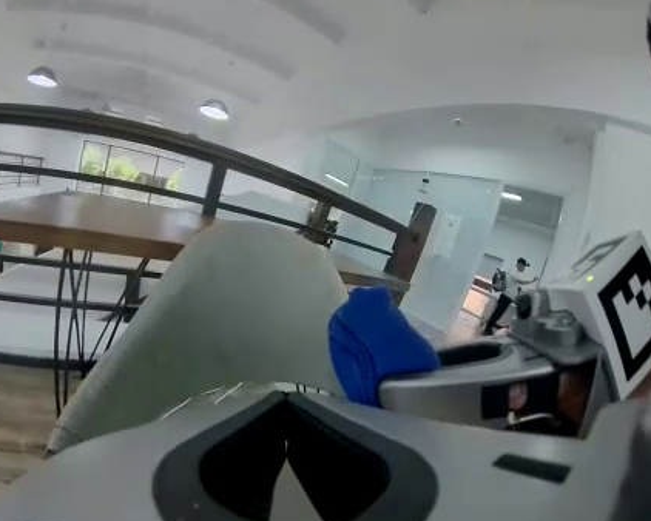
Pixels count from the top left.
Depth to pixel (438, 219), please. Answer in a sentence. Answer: The camera sees pixel (438, 219) at a depth of 364 cm.
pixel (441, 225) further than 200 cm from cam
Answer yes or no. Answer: Yes
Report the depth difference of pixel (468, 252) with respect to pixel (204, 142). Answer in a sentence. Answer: In this image, pixel (468, 252) is behind pixel (204, 142) by roughly 248 cm.
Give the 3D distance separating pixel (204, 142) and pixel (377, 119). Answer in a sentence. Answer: As the crow flies, pixel (204, 142) to pixel (377, 119) is 222 cm.
